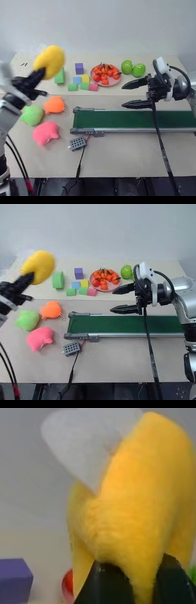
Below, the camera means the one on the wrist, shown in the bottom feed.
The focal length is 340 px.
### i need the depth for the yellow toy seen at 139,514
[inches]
3.1 inches.

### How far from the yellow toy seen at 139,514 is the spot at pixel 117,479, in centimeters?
1.3 centimeters.

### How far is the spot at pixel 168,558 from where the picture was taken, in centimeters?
8.2 centimeters.

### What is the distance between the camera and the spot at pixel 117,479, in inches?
3.4 inches.

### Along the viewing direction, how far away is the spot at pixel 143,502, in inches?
3.2 inches.

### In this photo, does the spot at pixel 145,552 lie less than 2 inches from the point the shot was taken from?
No.

